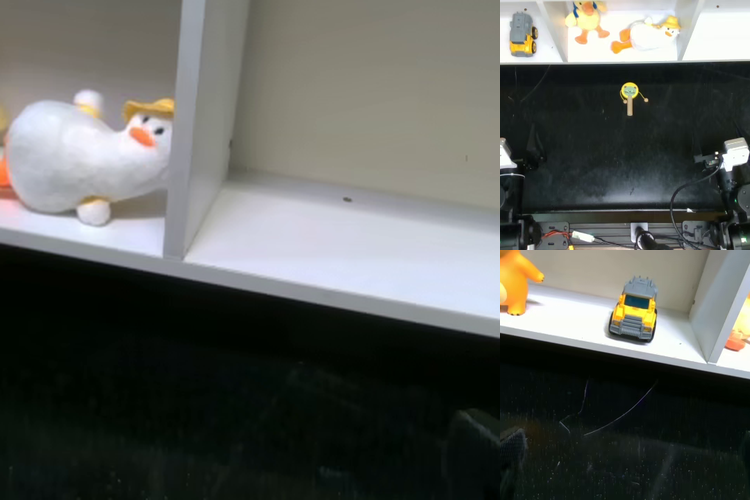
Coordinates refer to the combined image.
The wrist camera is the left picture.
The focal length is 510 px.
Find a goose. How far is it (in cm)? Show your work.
Location: (86, 154)
Edges: (47, 211), (57, 102)
Apparent span = √((57 - 47)² + (211 - 102)²) = 109 px
Actual span ≈ 7.5 cm
Depth = focal length × actual span / apparent span = 510 × 7.5 / 109 = 35.1 cm
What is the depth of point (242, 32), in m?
0.405
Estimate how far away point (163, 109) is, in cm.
33.8
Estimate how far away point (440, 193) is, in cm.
47.5
